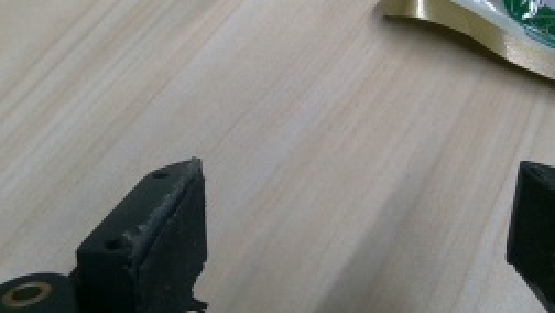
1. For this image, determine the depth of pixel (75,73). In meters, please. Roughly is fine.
0.15 meters.
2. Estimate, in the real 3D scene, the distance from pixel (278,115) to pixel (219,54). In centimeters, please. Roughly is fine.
3 centimeters.
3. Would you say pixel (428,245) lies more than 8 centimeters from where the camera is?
Yes.
